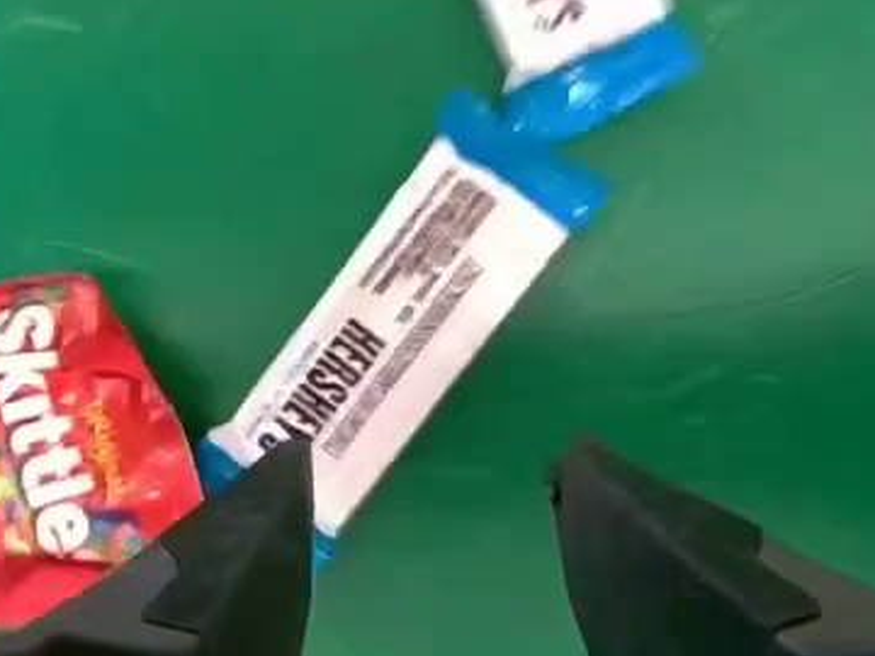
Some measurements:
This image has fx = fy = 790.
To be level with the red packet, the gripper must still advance 3.4 cm.
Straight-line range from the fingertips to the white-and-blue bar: 4.2 cm.
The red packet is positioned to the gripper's left.
